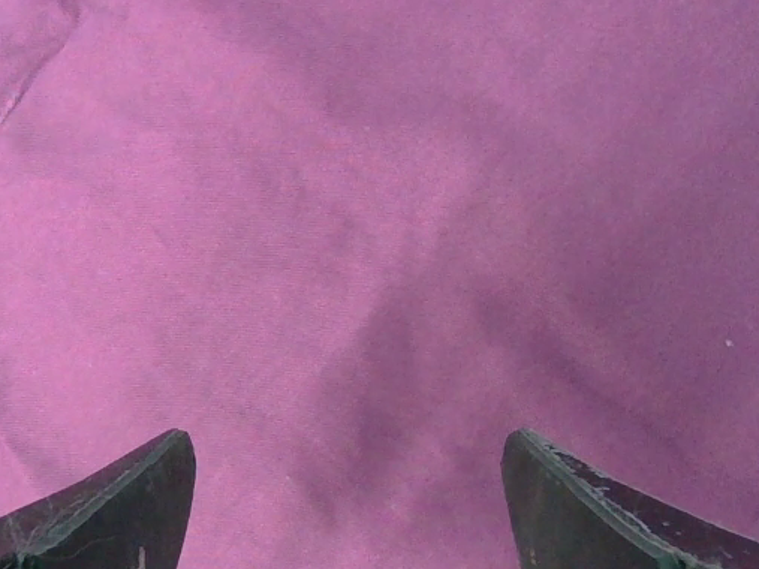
Counting only the direction the gripper points, the cloth at (342, 232) is ahead of the jaw tips by 0.105m.
